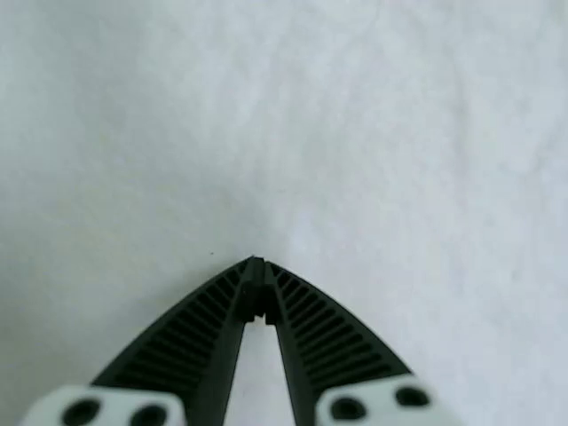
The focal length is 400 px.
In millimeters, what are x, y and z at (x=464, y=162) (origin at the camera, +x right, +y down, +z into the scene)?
(56, -15, 124)

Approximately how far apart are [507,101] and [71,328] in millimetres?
161

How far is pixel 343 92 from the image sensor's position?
0.414ft

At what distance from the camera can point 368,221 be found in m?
0.127

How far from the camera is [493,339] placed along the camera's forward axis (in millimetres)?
126

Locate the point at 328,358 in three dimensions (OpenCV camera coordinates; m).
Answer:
(0.010, 0.031, 0.086)

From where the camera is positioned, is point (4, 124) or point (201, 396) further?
point (4, 124)

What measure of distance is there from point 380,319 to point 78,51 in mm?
134

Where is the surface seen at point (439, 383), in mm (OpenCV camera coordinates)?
(50, 54, 128)

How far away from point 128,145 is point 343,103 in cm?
7.2

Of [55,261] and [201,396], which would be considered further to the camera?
[55,261]

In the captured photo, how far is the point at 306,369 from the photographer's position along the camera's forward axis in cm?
8.4

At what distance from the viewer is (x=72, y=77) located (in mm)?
136

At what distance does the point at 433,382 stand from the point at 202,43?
5.18 inches

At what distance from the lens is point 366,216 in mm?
128

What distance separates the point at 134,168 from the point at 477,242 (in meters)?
0.113

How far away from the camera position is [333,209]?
0.128 m

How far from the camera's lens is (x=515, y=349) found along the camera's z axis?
0.411 ft

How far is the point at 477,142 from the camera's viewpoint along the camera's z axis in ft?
0.403

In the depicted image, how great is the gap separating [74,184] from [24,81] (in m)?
0.039
